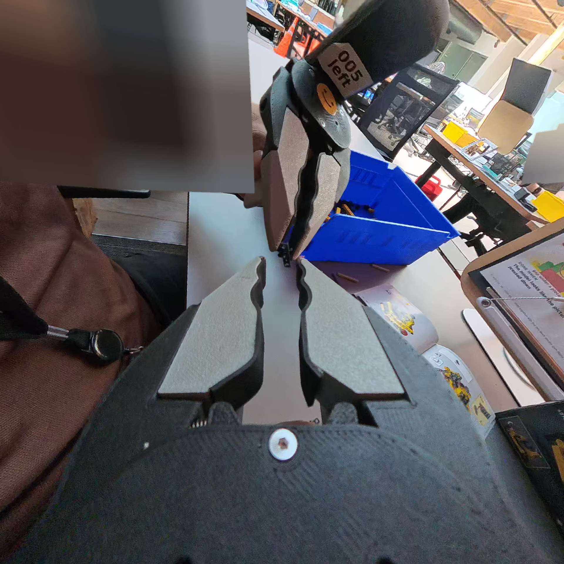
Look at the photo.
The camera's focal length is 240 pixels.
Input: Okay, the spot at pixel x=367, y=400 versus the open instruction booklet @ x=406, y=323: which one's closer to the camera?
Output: The spot at pixel x=367, y=400 is nearer the lens.
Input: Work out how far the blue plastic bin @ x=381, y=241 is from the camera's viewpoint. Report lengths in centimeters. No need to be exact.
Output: It's roughly 37cm from the lens.
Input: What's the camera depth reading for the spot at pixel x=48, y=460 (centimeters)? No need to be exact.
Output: Approximately 15cm.
